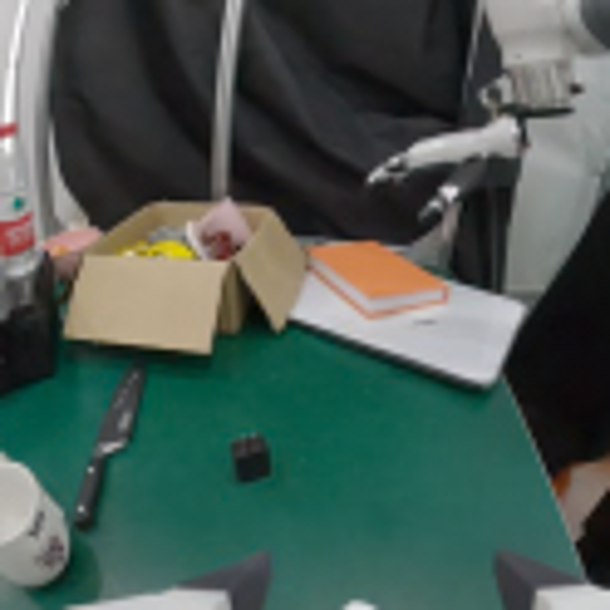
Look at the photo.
Query: Locate a cardboard box with one point.
Result: (169,287)
Query: Which is closer to the camera if you compare the spot at pixel (287,115) and the spot at pixel (145,297)?
Result: The spot at pixel (287,115) and the spot at pixel (145,297) differ in depth, and the closer of them is the spot at pixel (145,297).
Query: Which sits closer to the camera, the spot at pixel (528,391) or the spot at pixel (391,282), in this frame?
Result: In this photo, of the spot at pixel (528,391) and the spot at pixel (391,282), the one closer to the camera is the spot at pixel (391,282).
Query: What's the depth of the green table seen at (400,469) in this frame?
Result: From the lens, the green table seen at (400,469) is about 41.4 centimetres away.
